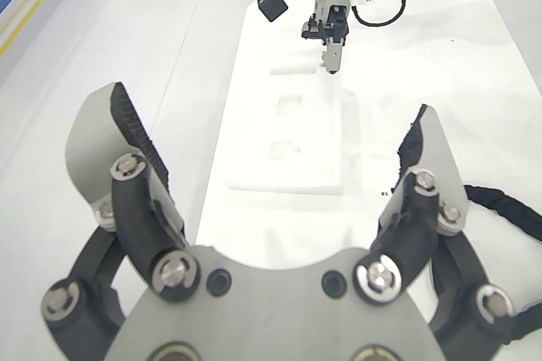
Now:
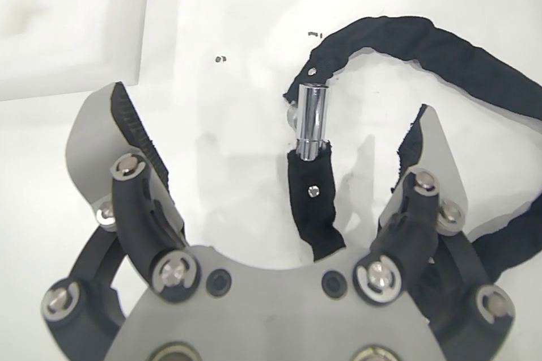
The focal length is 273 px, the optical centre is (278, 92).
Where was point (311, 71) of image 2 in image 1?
hidden
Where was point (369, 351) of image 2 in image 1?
on the gripper
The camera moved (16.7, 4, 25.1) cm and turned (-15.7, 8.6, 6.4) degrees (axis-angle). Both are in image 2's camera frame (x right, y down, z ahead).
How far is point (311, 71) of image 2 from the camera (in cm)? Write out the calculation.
Same point in image 1: hidden, so can't triangulate
Depth ~ 19.6 cm
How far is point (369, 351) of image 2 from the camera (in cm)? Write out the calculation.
Same point in image 1: it moves with the camera, so can't triangulate
Depth ~ 4.8 cm
